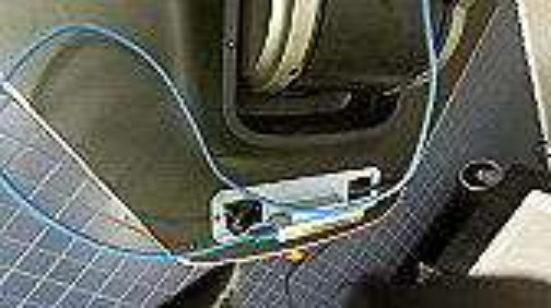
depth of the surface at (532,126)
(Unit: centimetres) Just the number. 128.8
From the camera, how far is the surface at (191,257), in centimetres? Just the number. 27.7
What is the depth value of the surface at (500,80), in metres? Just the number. 1.051
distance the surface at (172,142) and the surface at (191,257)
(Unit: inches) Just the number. 4.4
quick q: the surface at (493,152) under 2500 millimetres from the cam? Yes
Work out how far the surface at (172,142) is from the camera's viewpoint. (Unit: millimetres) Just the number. 246
